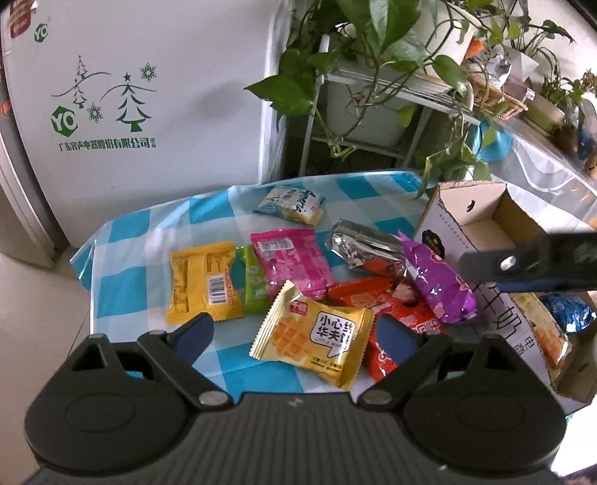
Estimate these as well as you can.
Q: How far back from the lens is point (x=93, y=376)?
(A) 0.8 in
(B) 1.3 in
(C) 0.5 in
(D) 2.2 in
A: (D) 2.2 in
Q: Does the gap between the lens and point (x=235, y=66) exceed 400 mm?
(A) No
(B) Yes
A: (A) No
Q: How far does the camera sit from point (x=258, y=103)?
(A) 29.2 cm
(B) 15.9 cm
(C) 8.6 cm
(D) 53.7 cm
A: (A) 29.2 cm
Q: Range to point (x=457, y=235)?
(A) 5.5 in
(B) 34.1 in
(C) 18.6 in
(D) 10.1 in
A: (D) 10.1 in
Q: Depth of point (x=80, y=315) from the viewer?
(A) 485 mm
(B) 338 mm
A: (A) 485 mm
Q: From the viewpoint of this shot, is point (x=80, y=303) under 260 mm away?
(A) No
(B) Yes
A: (A) No
